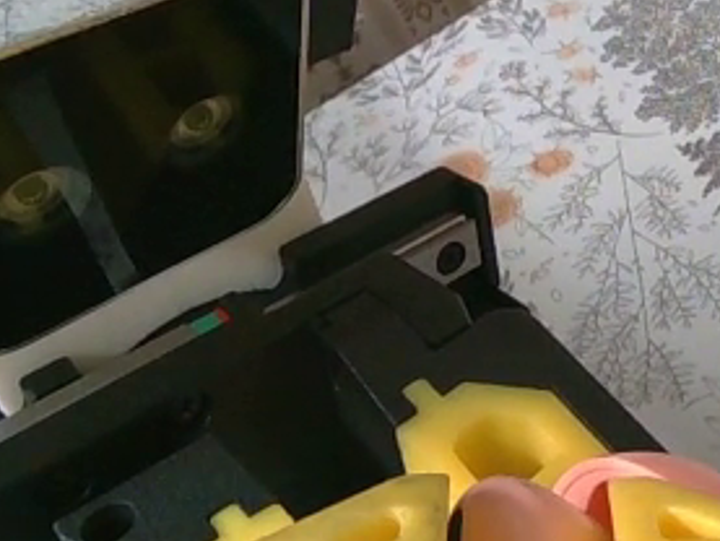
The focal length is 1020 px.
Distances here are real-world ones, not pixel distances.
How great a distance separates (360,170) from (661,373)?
240mm

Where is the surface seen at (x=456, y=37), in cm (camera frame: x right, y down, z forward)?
(5.9, -14.5, 62.2)

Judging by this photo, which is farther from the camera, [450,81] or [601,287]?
[450,81]

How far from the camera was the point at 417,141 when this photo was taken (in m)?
0.561

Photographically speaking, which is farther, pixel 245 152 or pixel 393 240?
pixel 393 240

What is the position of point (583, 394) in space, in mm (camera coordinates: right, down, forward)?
(29, 16, 131)

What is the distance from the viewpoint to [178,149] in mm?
111

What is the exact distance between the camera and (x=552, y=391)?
5.18 inches

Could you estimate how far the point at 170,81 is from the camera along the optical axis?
10.1 centimetres

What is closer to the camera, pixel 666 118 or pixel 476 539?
pixel 476 539

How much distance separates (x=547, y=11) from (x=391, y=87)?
0.106 meters

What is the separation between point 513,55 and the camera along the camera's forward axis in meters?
0.576

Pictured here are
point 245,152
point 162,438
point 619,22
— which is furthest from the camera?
point 619,22

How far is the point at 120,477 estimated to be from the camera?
0.136 m

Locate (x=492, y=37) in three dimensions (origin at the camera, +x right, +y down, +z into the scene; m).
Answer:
(0.080, -0.140, 0.602)

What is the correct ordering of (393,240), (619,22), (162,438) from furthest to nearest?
(619,22)
(393,240)
(162,438)

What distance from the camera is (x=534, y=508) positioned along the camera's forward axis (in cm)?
8.9

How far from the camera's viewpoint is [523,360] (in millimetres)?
136

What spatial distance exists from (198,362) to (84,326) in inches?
0.66

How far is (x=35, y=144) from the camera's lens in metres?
0.098

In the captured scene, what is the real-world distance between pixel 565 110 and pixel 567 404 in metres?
0.407

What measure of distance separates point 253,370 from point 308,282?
23mm

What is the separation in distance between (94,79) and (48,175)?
12 millimetres
